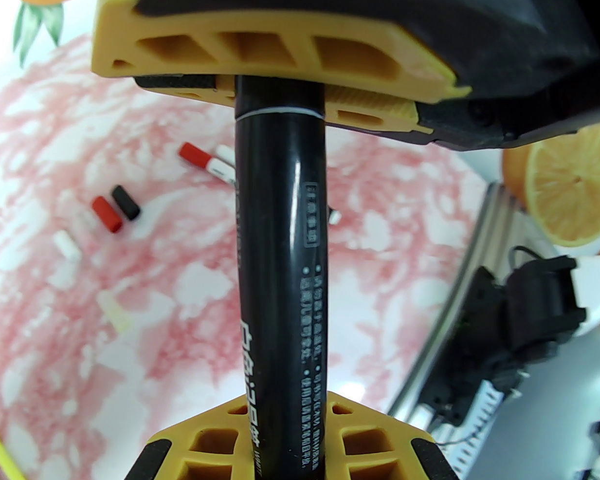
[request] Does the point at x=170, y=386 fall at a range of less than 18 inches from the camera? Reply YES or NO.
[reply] YES
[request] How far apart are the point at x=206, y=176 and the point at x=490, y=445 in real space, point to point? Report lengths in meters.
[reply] 0.44 meters
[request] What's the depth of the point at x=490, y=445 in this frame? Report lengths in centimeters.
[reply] 27 centimeters
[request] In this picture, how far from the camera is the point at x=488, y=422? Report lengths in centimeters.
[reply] 28 centimeters
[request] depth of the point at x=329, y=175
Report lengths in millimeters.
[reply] 370 millimeters
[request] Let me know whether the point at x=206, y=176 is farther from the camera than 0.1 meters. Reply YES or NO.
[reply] YES
